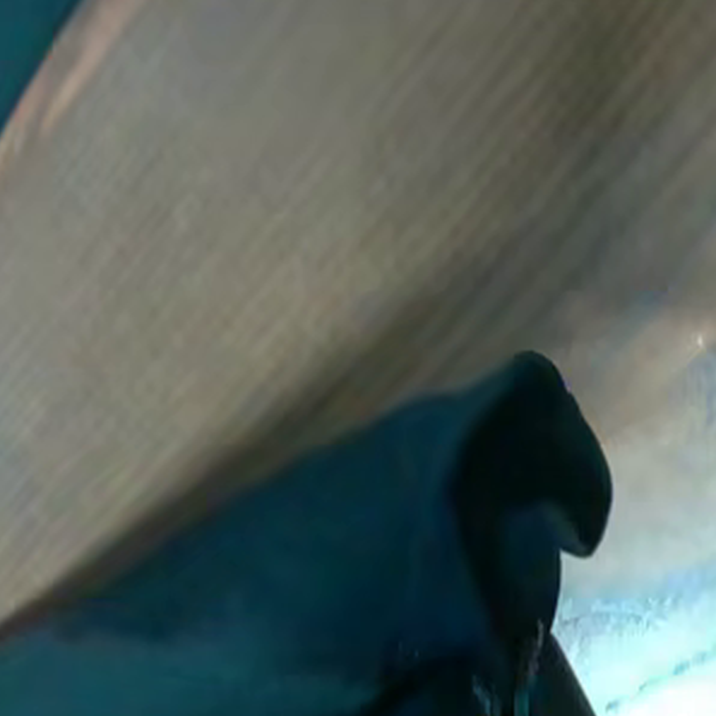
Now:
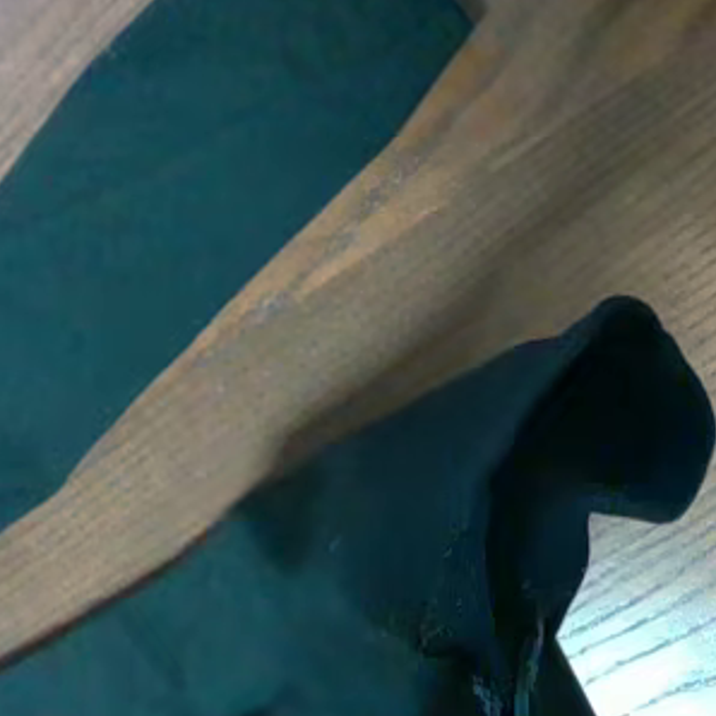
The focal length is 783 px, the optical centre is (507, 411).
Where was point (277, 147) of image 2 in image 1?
out of view
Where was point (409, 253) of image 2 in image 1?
[136, 44]
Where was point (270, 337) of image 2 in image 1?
[30, 178]
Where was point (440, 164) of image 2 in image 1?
out of view
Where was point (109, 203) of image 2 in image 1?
out of view
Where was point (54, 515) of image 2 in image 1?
out of view
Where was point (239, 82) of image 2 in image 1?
out of view
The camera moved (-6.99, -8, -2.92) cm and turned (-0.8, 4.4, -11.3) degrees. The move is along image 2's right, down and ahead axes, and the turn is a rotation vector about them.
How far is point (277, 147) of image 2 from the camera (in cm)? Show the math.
Match in image 1: out of view, so can't triangulate
Depth by eye ~ 24.9 cm
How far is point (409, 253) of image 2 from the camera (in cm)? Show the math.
Match in image 1: (136, 44)
Lens distortion: small
Without the rotation = (136, 44) rotated by (0.8, -4.4, 11.3) degrees = (142, -58)
Shift in y = -58 - 253 = -311 px
Pixels from centre = -58 - 411 = -469 px
Depth = (focal length * move down - pixels from centre * move ahead) / shift = (783 * (-8) - (-469) * (-2.92)) / (-311) = (-6264 - 1369.48) / (-311) = -7633.48 / (-311) = 24.5 cm
